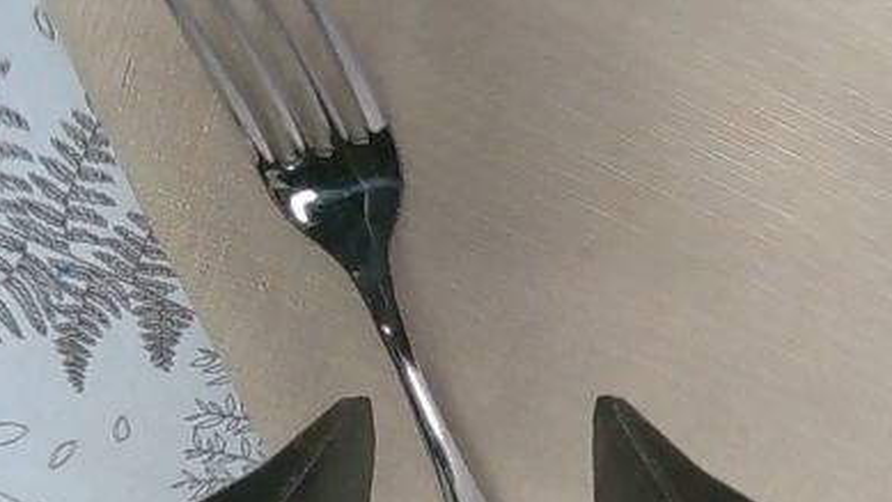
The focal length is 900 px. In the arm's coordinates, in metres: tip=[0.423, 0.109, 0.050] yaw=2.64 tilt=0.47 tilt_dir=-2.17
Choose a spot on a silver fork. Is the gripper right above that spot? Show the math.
Silver fork: pixel (374, 292)
Going straight down, the gripper lands at: (474, 322)
Error right in the picture ≈ -0.019 m
Error up in the picture ≈ 0.008 m
Picture right, in the arm's axes = (cos(yaw), sin(yaw)) = (cos(2.64), sin(2.64)) = (-0.877, 0.481)
Picture up, in the arm's axes = (-sin(yaw), cos(yaw)) = (-0.481, -0.877)
Move = error right × picture right + error up × picture up = -0.019 × (-0.877, 0.481) + 0.008 × (-0.481, -0.877) = (0.013, -0.016) m
Target = tip + move = (0.423, 0.109) + (0.013, -0.016) = (0.436, 0.093) m
Length of the move = √(0.013² + (-0.016)²) = 0.021 m
Lined up (within 0.02 m)? 0.021 ≥ 0.02, so no
